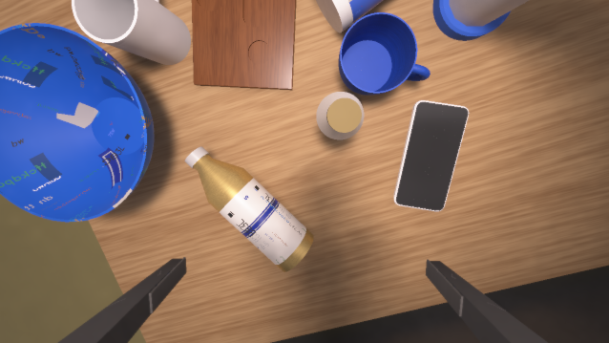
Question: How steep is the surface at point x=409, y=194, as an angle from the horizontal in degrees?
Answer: 0°

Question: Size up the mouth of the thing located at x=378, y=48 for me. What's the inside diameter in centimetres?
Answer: 8.0 centimetres

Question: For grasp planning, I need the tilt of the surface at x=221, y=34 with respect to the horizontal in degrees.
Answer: 0°

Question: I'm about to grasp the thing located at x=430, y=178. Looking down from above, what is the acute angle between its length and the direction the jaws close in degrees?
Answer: 82°

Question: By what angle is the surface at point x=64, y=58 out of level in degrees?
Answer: 54°

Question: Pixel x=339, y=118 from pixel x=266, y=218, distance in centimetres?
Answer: 16.8 centimetres

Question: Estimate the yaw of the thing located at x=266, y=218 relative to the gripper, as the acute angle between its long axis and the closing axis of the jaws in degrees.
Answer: 44°

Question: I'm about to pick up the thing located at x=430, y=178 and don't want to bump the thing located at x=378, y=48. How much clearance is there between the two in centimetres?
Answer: 3.2 centimetres

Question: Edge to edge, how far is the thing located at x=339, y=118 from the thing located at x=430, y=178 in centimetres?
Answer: 8.1 centimetres

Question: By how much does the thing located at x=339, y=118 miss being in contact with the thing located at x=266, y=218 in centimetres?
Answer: 11.4 centimetres

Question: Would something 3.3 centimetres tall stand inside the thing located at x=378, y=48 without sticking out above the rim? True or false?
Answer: true

